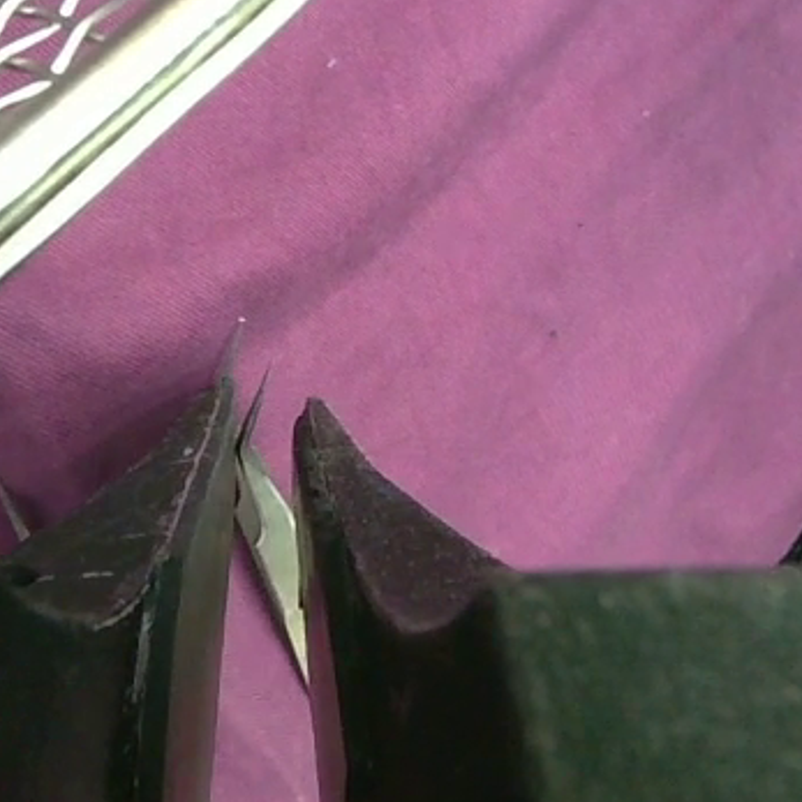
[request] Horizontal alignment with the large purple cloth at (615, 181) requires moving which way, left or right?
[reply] right
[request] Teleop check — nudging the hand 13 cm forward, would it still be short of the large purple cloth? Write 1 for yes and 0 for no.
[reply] 0
